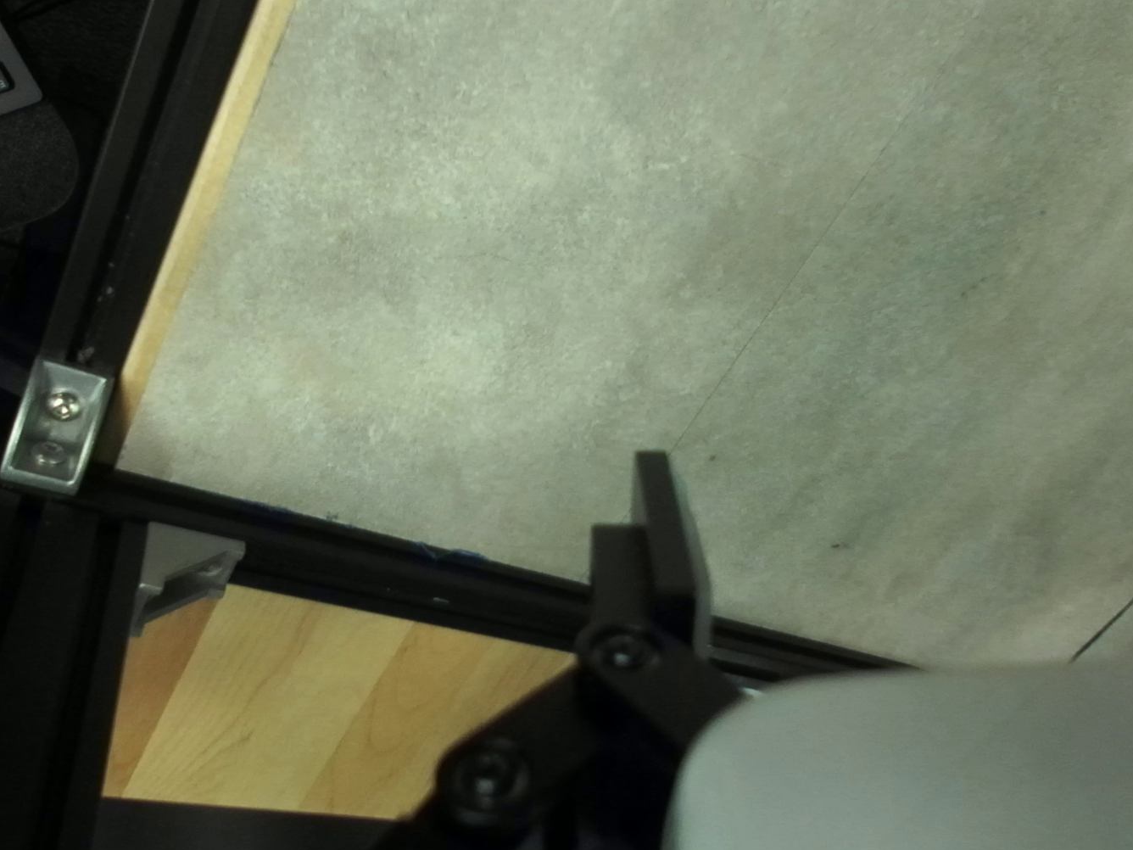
Can you estimate how long the metal bracket near 66,392 is? Tell me briefly.
=> close to 3.4 cm
What's the distance from my viewpoint to the metal bracket near 66,392? Tell me briefly.
=> 24.9 cm or so.
